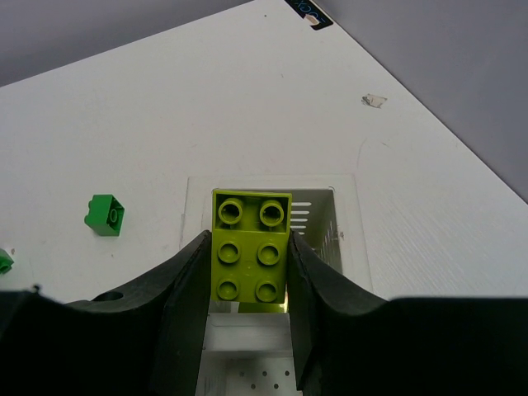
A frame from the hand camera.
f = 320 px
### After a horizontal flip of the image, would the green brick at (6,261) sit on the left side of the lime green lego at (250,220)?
no

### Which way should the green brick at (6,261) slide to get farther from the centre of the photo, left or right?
left

